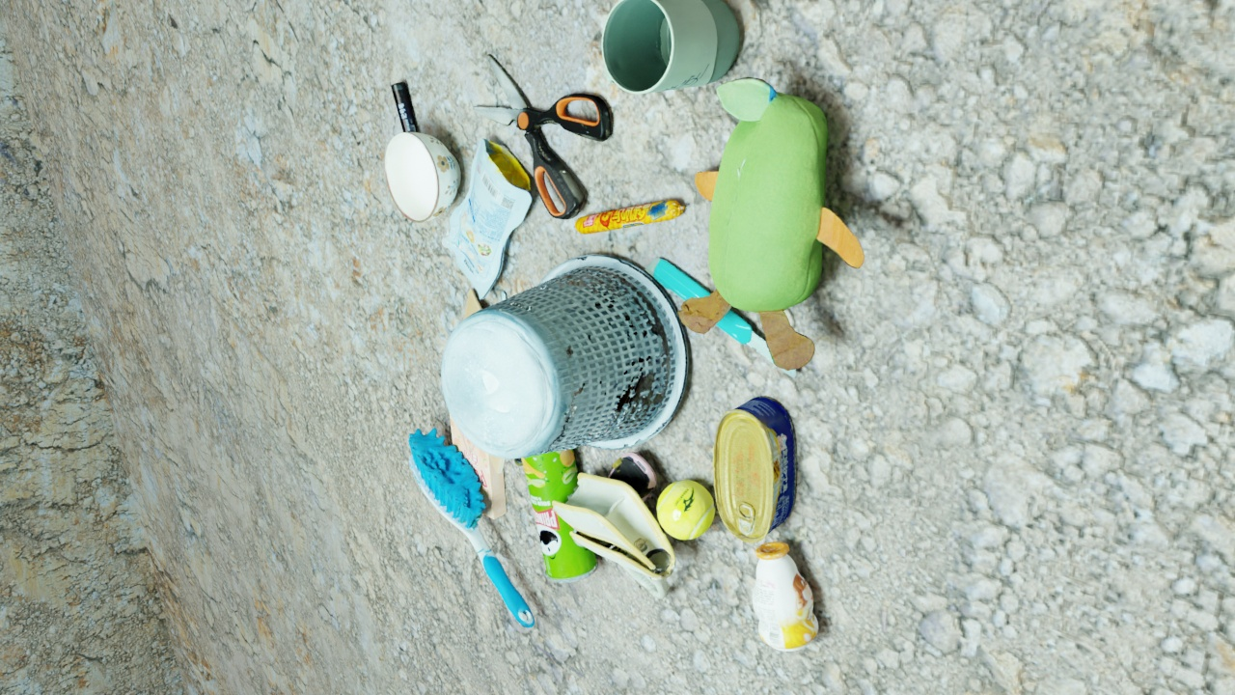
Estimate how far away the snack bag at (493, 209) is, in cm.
110.9
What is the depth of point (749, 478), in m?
0.887
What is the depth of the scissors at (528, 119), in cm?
100.4
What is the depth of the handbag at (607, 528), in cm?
105.0
